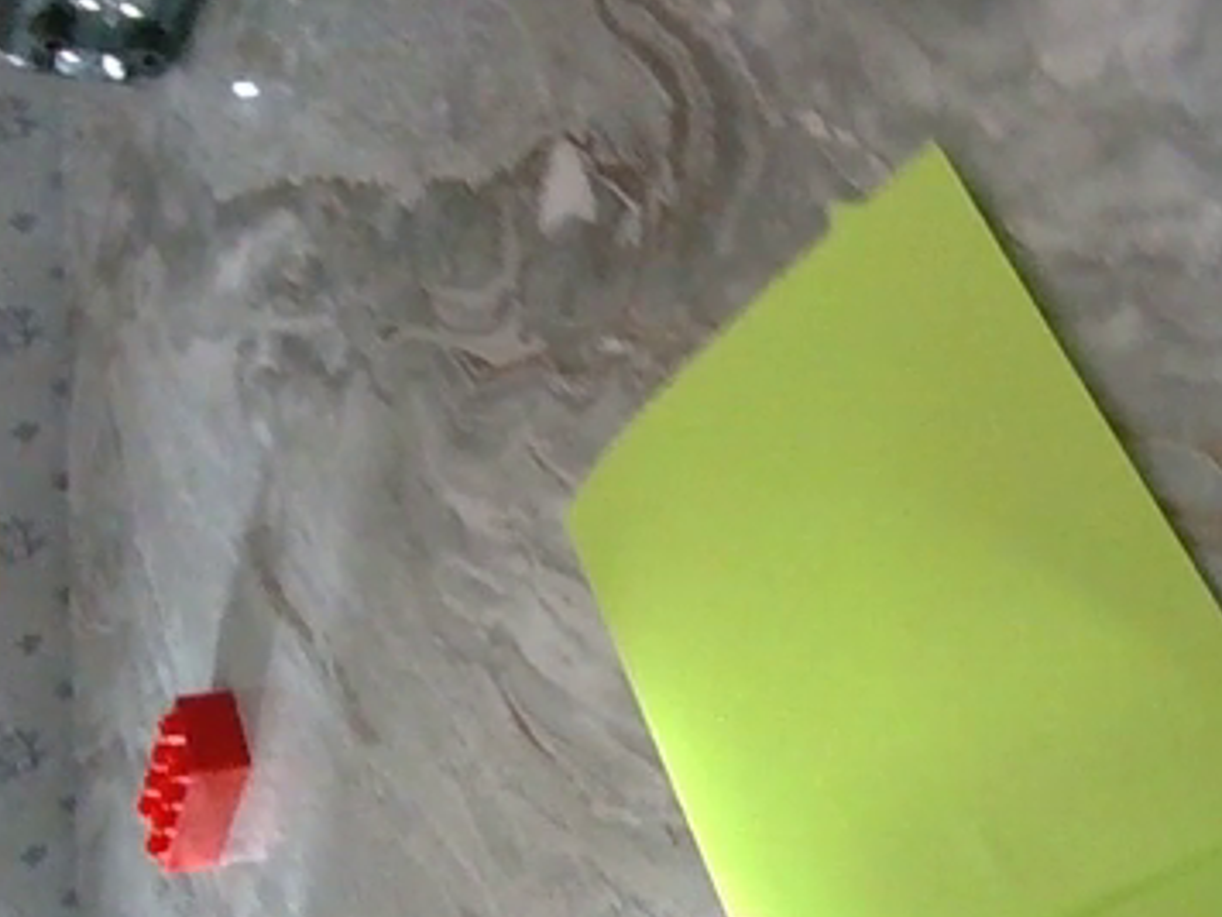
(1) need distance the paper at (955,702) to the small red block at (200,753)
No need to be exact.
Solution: 0.34 m.
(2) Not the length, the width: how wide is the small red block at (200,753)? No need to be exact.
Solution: 0.03 m.
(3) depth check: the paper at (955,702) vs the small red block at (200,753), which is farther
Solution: The small red block.
